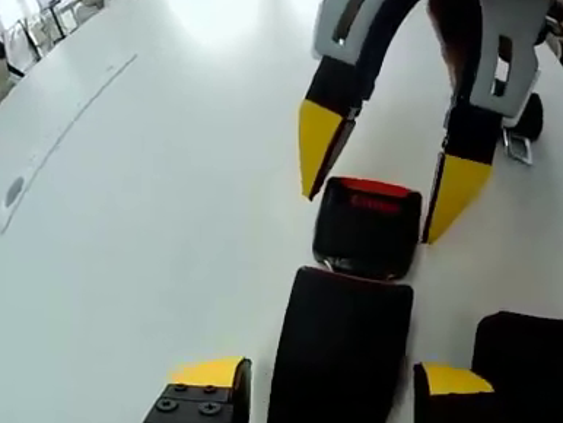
### Depth reading at the surface at (244, 339)? No need to be exact.
approximately 138 mm

### Estimate how far from the lens the surface at (247, 168) is. No need to be exact.
approximately 192 mm

### depth of the surface at (286, 261)
No need to be exact.
approximately 155 mm

### What depth does the camera see the surface at (358, 167) at? No need to be exact.
approximately 181 mm

